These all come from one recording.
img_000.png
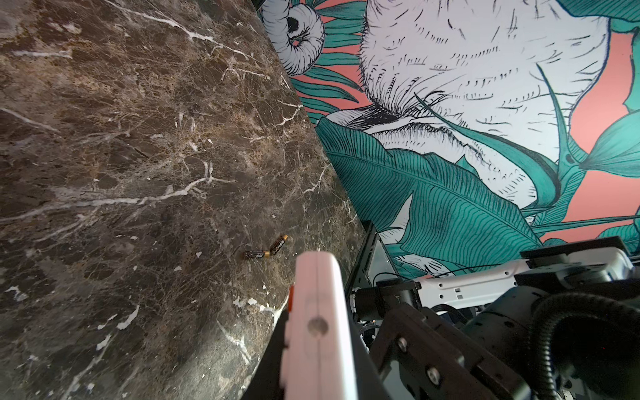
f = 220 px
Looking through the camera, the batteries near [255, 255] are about 34.4 centimetres away.
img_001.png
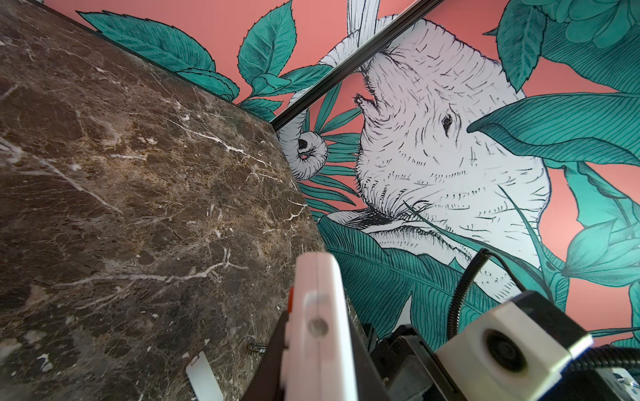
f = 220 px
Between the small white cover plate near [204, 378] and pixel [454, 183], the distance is 68.6 centimetres.
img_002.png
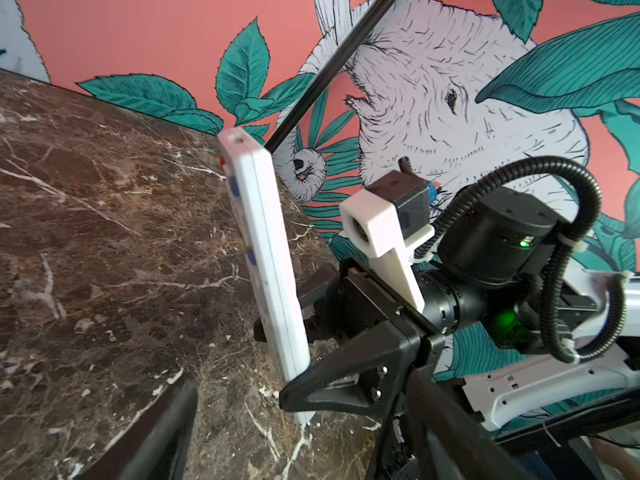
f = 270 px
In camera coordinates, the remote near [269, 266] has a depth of 11.9 centimetres.
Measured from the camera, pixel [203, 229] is 44.9 centimetres away.
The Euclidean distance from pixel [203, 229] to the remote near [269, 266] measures 37.6 centimetres.
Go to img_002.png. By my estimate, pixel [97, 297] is 27.0 centimetres from the camera.
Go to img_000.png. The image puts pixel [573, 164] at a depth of 50.8 centimetres.
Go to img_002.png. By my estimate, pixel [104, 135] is 40.1 centimetres from the camera.
